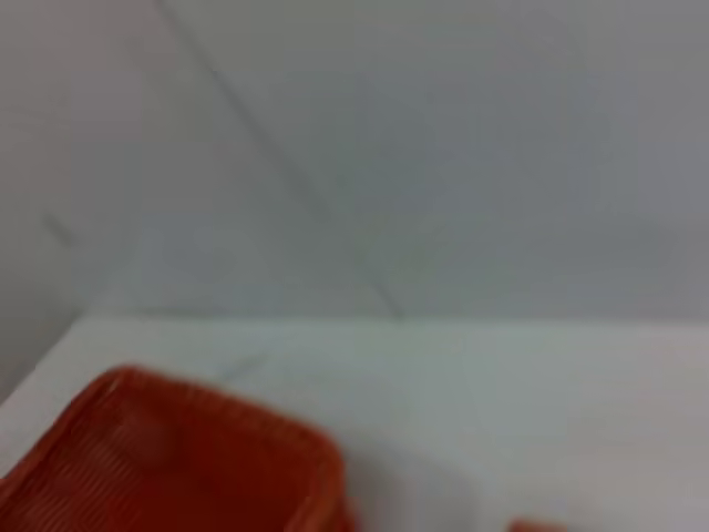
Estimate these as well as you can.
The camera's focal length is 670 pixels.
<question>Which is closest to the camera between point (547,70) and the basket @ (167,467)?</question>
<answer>point (547,70)</answer>
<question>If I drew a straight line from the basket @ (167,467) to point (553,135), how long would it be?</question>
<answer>359 millimetres</answer>
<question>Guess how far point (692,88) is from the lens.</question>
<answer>325 millimetres</answer>
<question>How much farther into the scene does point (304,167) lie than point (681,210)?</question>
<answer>91 millimetres</answer>
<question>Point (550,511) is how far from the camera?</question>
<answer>370 millimetres</answer>
